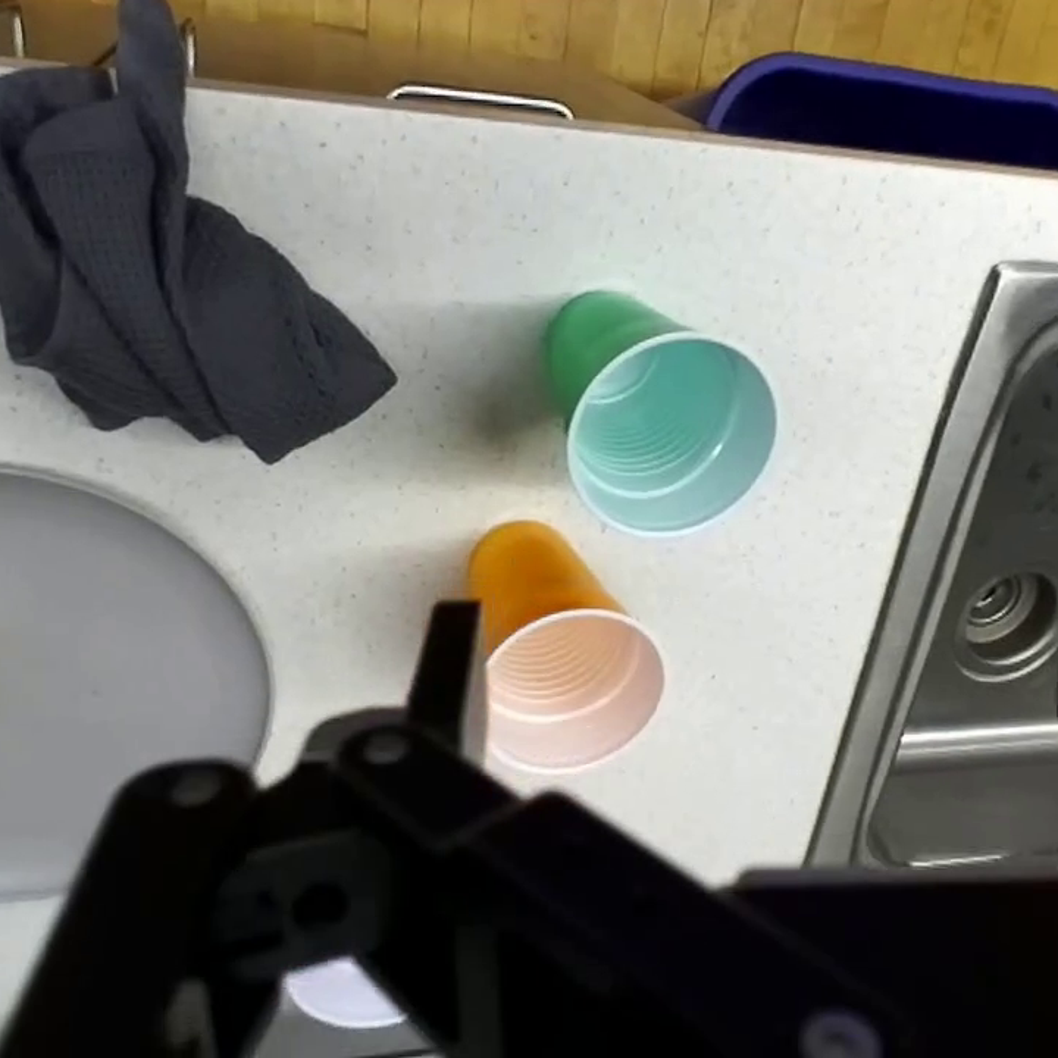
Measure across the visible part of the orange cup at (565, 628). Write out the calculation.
Actual span ≈ 12.2 cm
Opposite edges: (553, 529), (583, 768)
Span in the image = sqrt((583 - 553)^2 + (768 - 529)^2) = 241 px
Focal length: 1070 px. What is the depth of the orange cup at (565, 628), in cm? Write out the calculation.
Depth = focal length * actual span / span in the image = 1070 * 12.2 / 241 = 54.2 cm
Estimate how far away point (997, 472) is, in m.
0.695
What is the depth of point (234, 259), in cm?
43.4
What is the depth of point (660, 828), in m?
0.709
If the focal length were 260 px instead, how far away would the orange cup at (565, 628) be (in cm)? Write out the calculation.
Depth = focal length * actual span / span in the image = 260 * 12.2 / 241 = 13.2 cm
